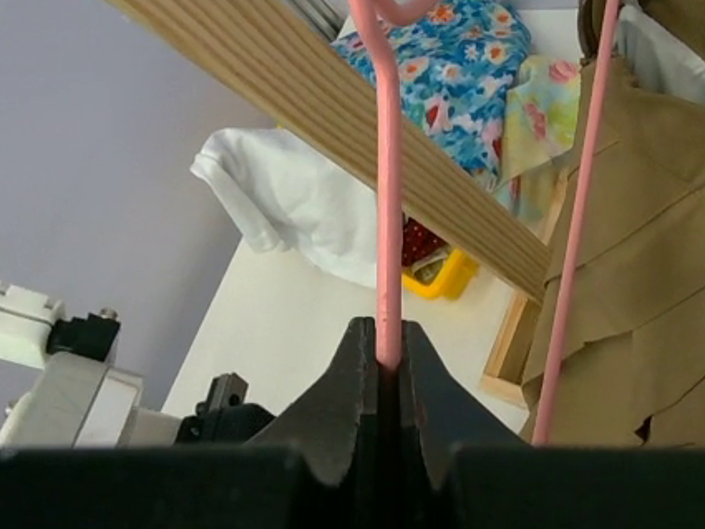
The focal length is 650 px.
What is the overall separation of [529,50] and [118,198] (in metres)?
0.55

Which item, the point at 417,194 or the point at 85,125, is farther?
the point at 85,125

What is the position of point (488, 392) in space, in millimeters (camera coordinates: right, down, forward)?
(128, 119, 603)

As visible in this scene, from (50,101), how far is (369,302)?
434mm

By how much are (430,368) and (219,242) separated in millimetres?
897

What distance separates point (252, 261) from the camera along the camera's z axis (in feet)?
3.02

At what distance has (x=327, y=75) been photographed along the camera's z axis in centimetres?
33.5

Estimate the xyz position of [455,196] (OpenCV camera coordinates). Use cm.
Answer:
(7.2, -4.7, 44.6)

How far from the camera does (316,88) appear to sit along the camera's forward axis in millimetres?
332

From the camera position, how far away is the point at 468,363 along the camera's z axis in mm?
672

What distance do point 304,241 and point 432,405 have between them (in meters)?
0.63

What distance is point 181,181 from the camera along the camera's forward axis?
2.997ft

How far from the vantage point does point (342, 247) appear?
0.70 m

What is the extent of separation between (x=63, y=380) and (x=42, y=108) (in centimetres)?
69.1

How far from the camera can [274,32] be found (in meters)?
0.30

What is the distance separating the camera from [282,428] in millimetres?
88

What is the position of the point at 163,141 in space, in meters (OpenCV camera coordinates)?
(-0.250, -0.164, 0.878)

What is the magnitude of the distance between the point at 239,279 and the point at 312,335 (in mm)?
171

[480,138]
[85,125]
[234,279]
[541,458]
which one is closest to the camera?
[541,458]

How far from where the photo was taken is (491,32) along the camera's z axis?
722 millimetres

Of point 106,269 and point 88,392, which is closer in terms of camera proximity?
point 88,392

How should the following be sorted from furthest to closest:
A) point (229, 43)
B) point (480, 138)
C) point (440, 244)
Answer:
point (440, 244)
point (480, 138)
point (229, 43)

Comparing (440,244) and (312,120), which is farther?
(440,244)
